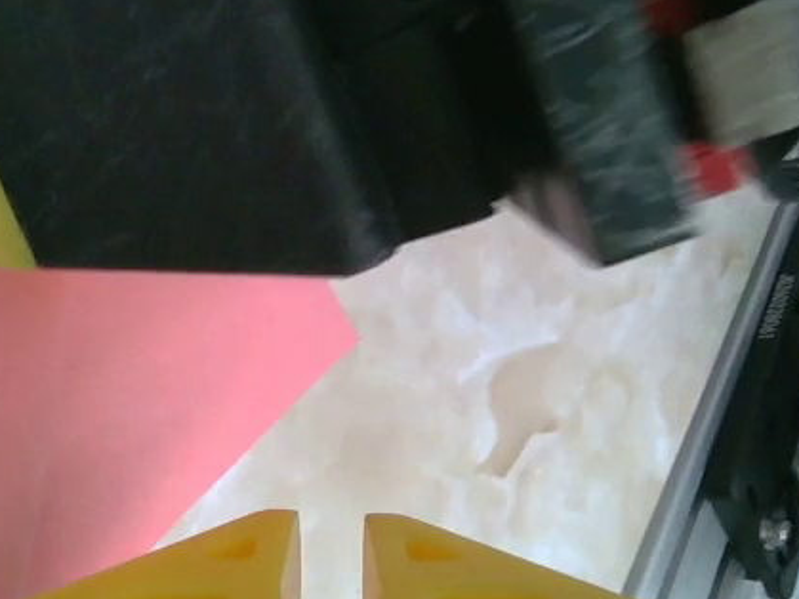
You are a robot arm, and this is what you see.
> Please report the distance between the lens and the paper near x=37, y=420. Give it in meters. A rough figure will do. Tell me briefly.
The range from the camera to the paper near x=37, y=420 is 0.12 metres.
> Verify: TCP axis passes within 0.03 metres of the paper near x=37, y=420. Yes or no?
no
